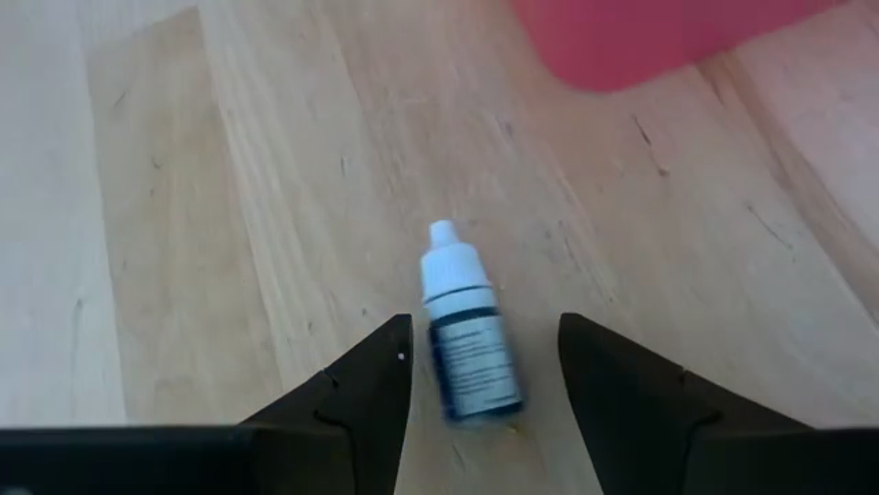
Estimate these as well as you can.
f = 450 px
the small dropper bottle depth estimate: 0.090 metres
